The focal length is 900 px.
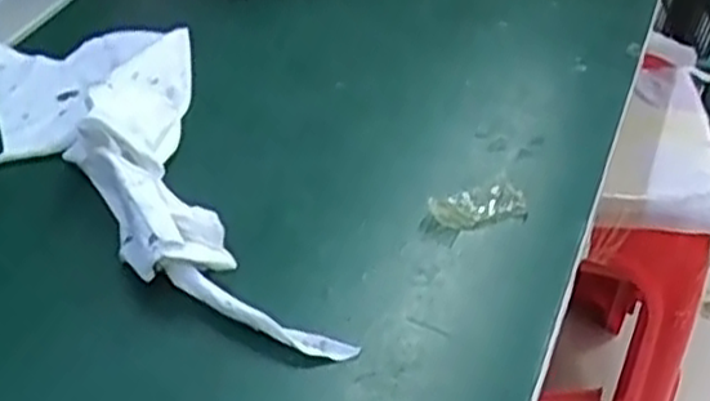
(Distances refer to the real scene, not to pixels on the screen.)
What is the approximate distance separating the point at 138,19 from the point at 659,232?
51.9 centimetres

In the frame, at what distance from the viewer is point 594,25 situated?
0.677 m

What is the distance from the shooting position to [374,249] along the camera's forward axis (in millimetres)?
521

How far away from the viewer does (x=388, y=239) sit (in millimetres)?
524

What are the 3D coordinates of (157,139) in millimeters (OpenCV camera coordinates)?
(-115, -35, 529)

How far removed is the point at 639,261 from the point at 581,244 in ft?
1.276

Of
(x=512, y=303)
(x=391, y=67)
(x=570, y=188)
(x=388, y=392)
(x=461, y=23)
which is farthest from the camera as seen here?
(x=461, y=23)

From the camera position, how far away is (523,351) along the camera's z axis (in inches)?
18.30

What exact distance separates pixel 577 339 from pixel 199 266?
0.946 meters

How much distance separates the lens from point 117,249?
492mm

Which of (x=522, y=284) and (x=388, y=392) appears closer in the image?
(x=388, y=392)

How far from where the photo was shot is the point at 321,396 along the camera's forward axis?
438mm

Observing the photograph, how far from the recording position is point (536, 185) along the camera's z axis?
547 mm

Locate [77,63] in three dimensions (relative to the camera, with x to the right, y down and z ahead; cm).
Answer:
(-18.7, -9.2, 61.0)

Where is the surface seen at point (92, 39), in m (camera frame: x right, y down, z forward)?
(-0.182, -0.111, 0.626)

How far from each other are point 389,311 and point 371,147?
119 mm

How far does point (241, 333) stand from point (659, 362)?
0.693m

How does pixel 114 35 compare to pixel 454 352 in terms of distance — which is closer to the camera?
pixel 454 352

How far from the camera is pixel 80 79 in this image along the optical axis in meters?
0.601

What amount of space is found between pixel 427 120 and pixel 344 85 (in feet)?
0.216

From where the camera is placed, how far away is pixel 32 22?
63.0cm

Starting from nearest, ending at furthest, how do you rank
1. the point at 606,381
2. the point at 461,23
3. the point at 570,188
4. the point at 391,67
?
the point at 570,188
the point at 391,67
the point at 461,23
the point at 606,381

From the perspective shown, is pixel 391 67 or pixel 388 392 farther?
pixel 391 67
